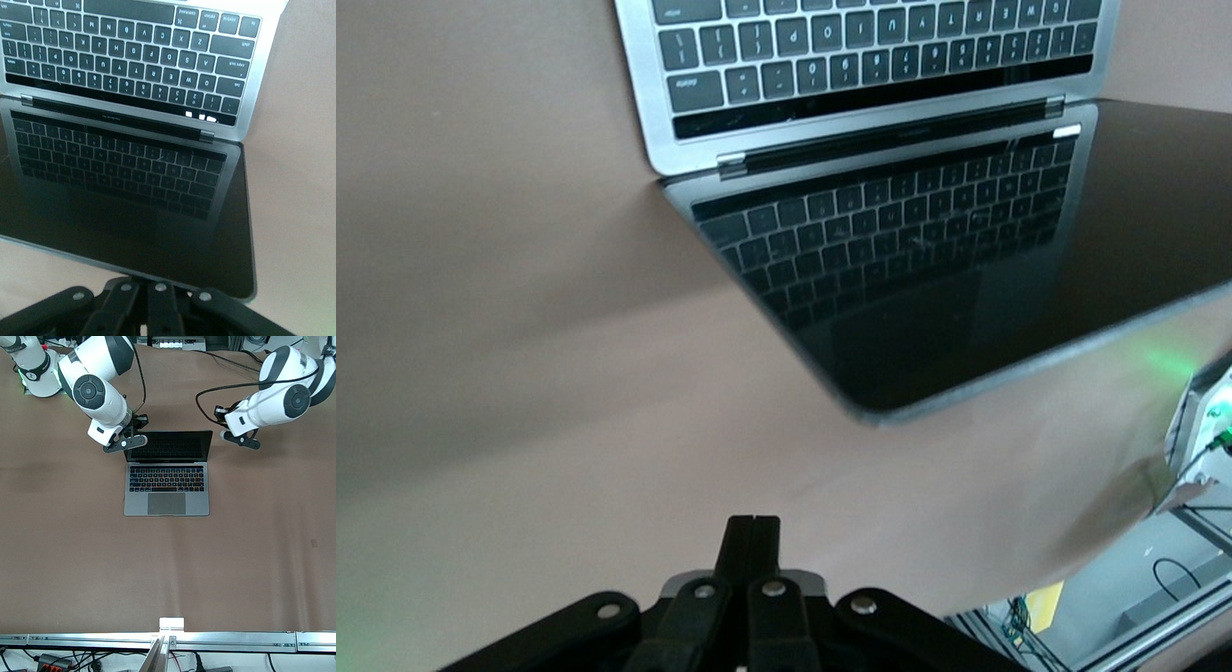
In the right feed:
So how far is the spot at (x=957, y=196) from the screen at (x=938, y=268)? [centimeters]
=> Around 6.7 cm.
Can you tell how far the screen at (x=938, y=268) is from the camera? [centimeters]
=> Around 18.0 cm.
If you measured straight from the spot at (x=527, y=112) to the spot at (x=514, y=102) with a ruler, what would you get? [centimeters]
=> Around 0.6 cm.
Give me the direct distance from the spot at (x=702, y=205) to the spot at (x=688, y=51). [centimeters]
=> Around 7.1 cm.
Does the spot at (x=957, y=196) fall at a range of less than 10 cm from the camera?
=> Nope.
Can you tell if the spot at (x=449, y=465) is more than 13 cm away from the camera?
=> Yep.
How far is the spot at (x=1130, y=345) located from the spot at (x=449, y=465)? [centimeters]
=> Around 58.0 cm.
